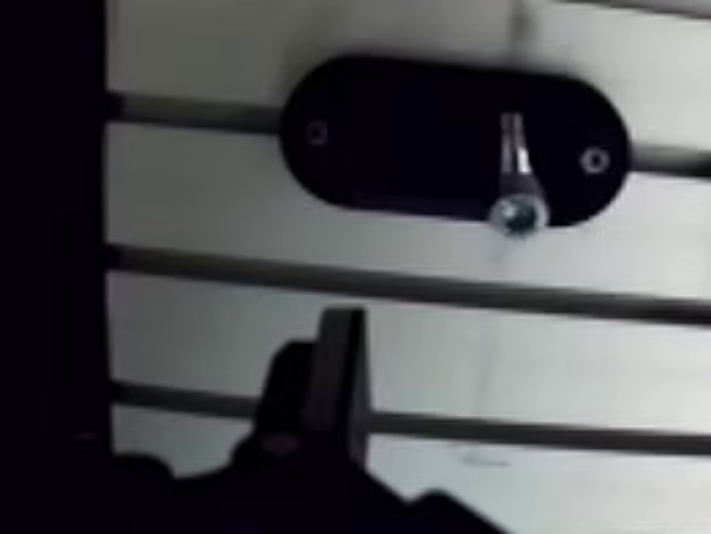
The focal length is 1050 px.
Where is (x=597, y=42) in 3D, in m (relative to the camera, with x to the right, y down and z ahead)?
(0.072, -0.067, 0.301)

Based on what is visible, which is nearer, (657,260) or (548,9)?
(548,9)

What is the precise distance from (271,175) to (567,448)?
0.450 ft

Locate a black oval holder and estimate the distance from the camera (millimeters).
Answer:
(382,134), 299 millimeters

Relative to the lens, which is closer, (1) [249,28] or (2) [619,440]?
(1) [249,28]

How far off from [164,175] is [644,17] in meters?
0.155

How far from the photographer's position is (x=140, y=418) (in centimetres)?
35.9

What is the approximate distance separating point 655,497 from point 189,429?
16.5cm

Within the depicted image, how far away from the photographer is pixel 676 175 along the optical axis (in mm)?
316

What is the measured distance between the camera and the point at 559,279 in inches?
12.92

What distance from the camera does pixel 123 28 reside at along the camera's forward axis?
30.8 centimetres

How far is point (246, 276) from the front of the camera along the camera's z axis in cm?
34.0

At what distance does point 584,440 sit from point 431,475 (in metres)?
0.054

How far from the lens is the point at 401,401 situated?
34.8 centimetres

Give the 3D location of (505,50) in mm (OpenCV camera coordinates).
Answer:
(44, -64, 303)

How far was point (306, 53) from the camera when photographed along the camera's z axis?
30.7 cm

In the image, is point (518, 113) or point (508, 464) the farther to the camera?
point (508, 464)

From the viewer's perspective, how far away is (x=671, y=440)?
0.353 metres
